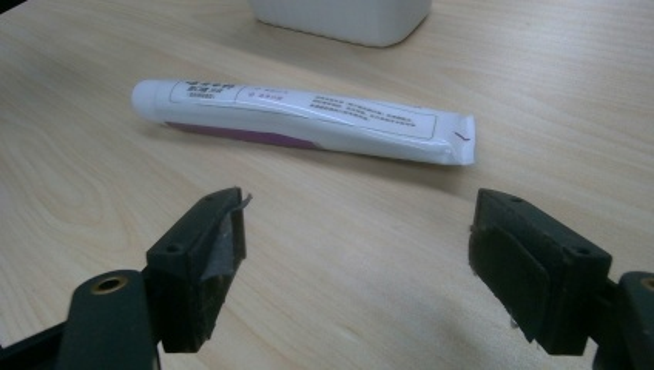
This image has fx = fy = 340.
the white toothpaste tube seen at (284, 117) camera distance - 17 centimetres
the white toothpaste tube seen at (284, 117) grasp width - 3 centimetres
